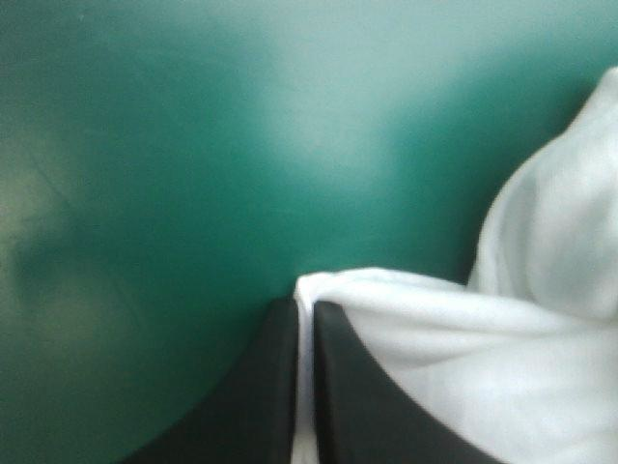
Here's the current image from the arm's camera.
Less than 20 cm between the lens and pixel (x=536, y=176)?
Yes.
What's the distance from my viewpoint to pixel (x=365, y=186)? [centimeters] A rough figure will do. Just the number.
11
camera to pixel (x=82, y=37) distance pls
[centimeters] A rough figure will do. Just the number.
9
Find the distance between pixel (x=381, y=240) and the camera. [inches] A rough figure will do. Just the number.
5
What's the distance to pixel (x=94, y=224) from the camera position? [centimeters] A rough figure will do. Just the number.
11
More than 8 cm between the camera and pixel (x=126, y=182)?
Yes.
